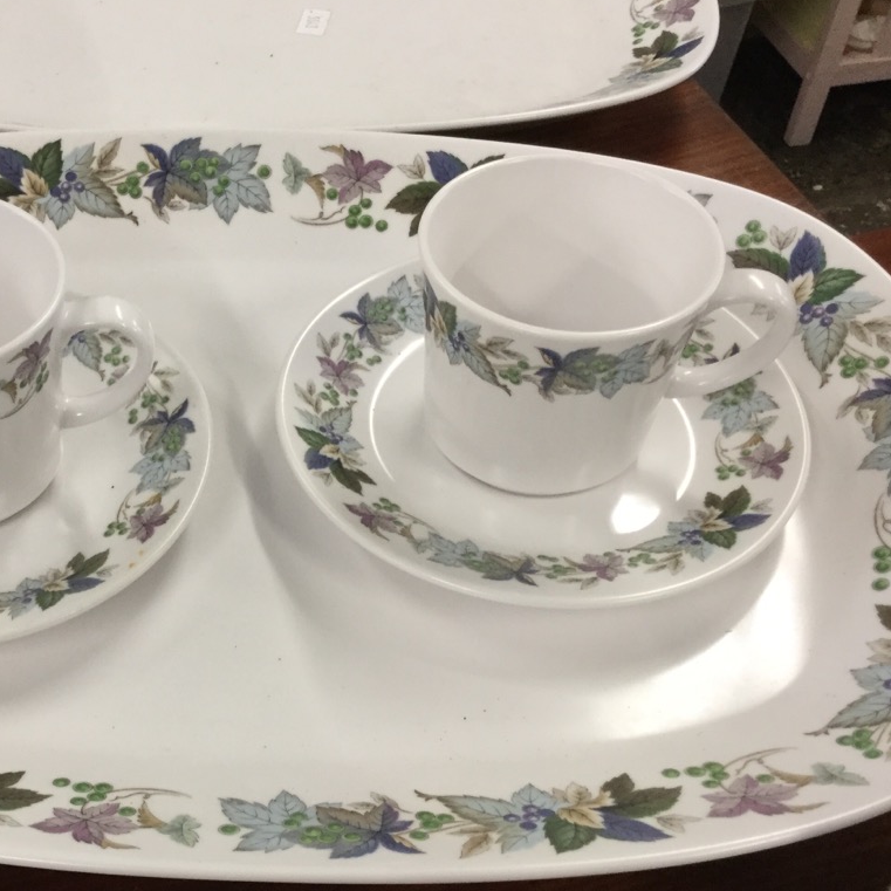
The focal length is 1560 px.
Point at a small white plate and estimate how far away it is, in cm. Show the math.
Location: (530, 537)
Edge pixels: (279, 425), (787, 515)
Apparent size = √((787 - 279)² + (515 - 425)²) = 516 px
True size ≈ 15.0 cm
Distance from the camera = focal length · true size / apparent size = 1560 · 15.0 / 516 = 45.3 cm
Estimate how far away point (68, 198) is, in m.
0.54
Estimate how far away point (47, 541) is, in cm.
44.6
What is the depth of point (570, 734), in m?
0.41
